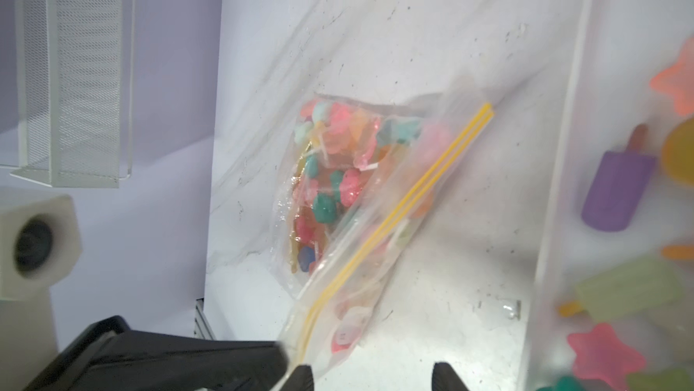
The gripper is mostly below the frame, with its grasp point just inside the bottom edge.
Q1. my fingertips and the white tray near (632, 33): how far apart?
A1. 148 millimetres

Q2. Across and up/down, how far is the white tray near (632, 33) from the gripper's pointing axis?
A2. right 93 millimetres; up 104 millimetres

